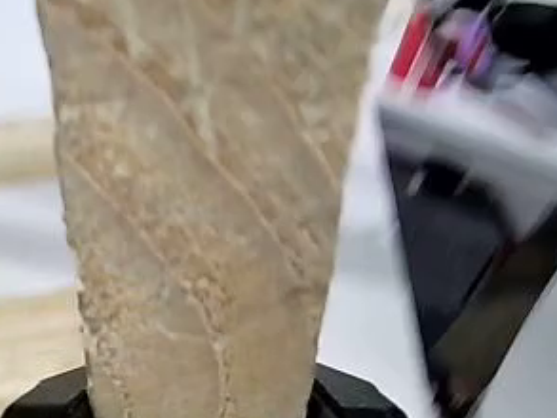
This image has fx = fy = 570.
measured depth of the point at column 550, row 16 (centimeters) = 32
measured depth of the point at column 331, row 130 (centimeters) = 6
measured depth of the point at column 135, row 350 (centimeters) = 7
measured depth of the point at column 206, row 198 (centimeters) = 6
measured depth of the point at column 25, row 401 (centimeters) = 7
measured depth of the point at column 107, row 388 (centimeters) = 7
